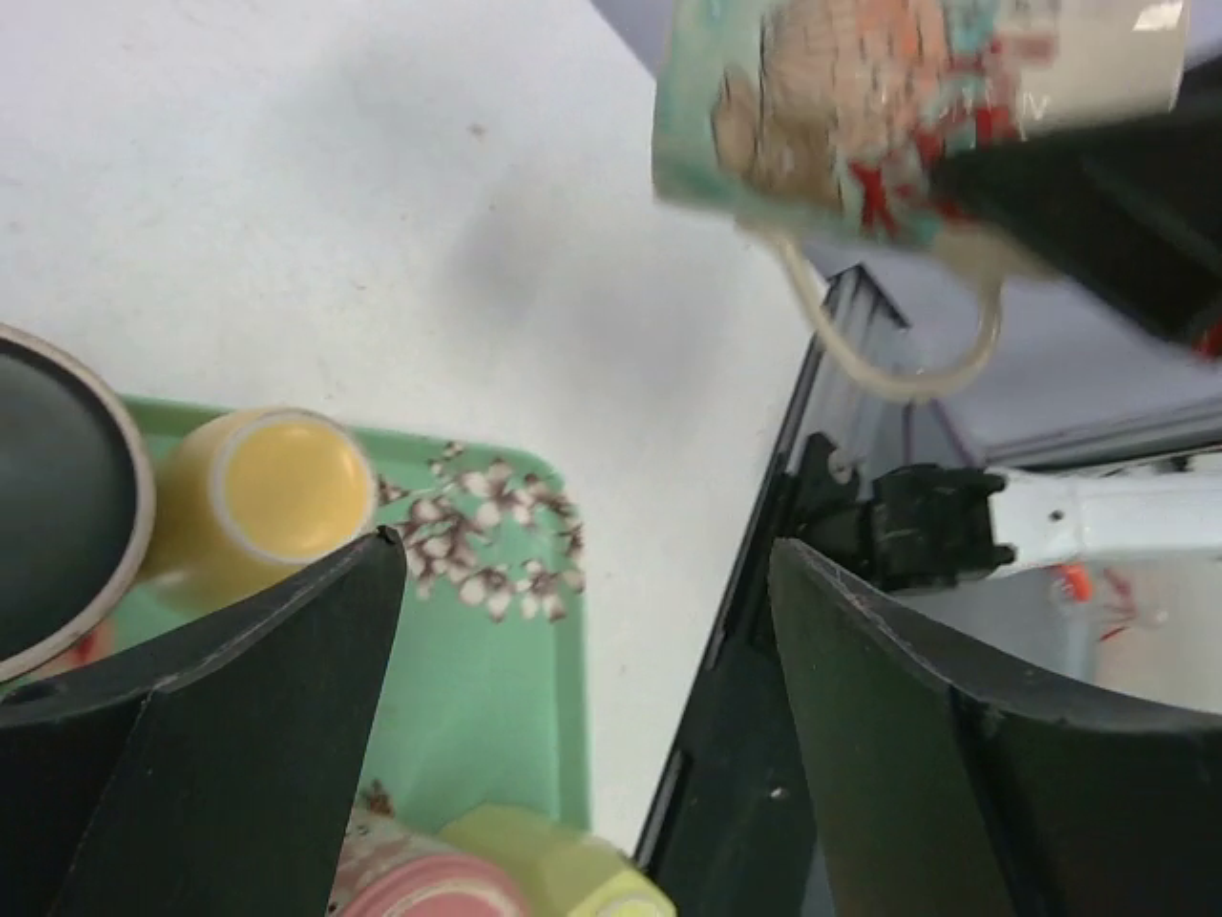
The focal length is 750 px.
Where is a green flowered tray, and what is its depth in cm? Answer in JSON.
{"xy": [482, 711], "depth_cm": 39.1}
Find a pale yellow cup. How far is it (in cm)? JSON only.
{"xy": [270, 488], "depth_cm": 24.9}
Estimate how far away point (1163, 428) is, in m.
0.700
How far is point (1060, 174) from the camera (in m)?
0.200
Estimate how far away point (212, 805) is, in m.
0.082
